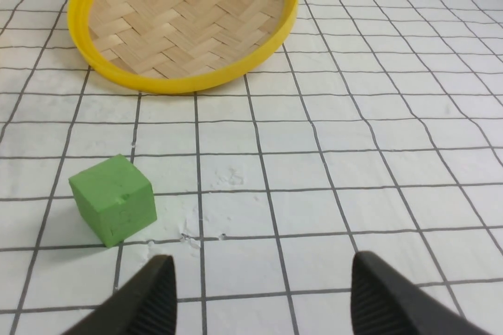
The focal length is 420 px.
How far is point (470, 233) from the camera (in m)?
0.281
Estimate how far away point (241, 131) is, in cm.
33.9
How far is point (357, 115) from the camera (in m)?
0.365
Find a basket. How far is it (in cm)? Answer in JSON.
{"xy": [167, 47], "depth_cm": 39.1}
